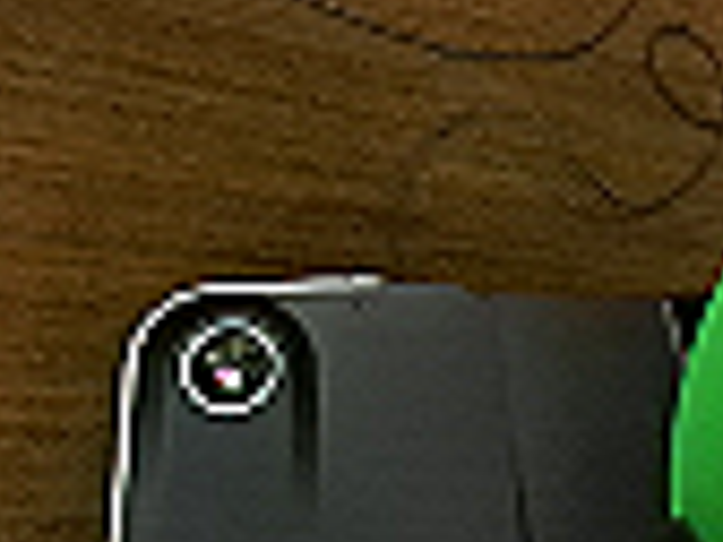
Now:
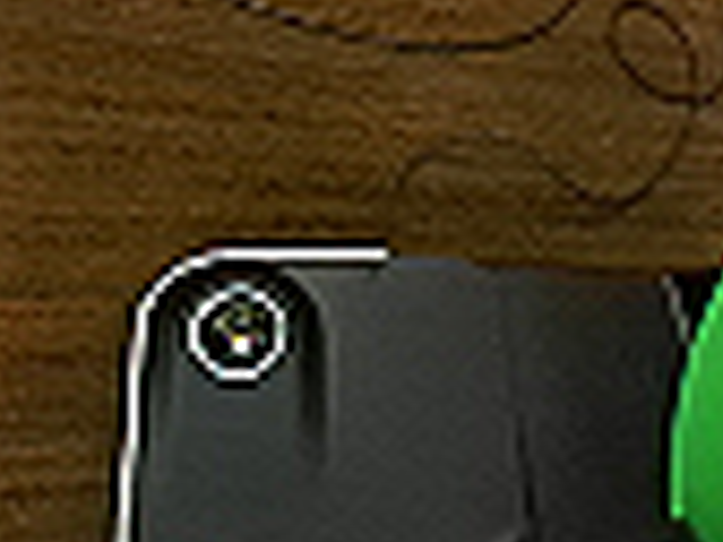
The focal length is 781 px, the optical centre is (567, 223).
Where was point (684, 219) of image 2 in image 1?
[701, 243]
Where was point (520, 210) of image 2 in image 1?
[544, 217]
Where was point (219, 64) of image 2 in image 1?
[271, 49]
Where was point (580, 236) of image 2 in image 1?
[601, 249]
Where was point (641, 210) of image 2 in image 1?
[659, 223]
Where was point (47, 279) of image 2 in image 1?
[87, 232]
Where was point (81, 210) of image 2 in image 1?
[127, 172]
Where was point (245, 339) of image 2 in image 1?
moved
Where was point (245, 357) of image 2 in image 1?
moved
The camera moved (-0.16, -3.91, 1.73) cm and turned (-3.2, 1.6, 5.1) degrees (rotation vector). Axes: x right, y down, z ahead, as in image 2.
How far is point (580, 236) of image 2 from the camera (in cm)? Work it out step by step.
Same point in image 1: (601, 249)
Lens distortion: small
Corrected for the turn = (601, 249) rotated by (3.2, -1.6, -5.1) degrees = (579, 203)
Shift in y = 203 - 236 = -33 px
Pixels from centre = 203 - 223 = -20 px
Depth = (focal length · move down - pixels from centre · move ahead) / shift = (781 · (-3.91) - (-20) · 1.73) / (-33) = (-3053.71 - (-34.6)) / (-33) = -3019.11 / (-33) = 91.5 cm
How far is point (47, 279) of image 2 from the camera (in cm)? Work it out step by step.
Same point in image 1: (87, 232)
Lens distortion: small
Corrected for the turn = (87, 232) rotated by (3.2, -1.6, -5.1) degrees = (58, 233)
Shift in y = 233 - 279 = -46 px
Pixels from centre = 233 - 223 = 10 px
Depth = (focal length · move down - pixels from centre · move ahead) / shift = (781 · (-3.91) - 10 · 1.73) / (-46) = (-3053.71 - 17.3) / (-46) = -3071.01 / (-46) = 66.8 cm
